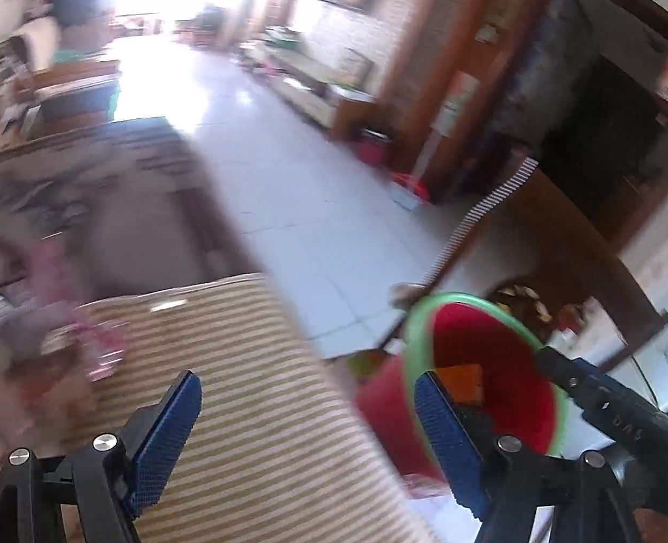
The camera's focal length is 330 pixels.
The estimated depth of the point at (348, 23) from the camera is 238 cm.
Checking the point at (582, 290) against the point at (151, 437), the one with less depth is the point at (151, 437).
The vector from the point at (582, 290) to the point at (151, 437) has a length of 62 cm.
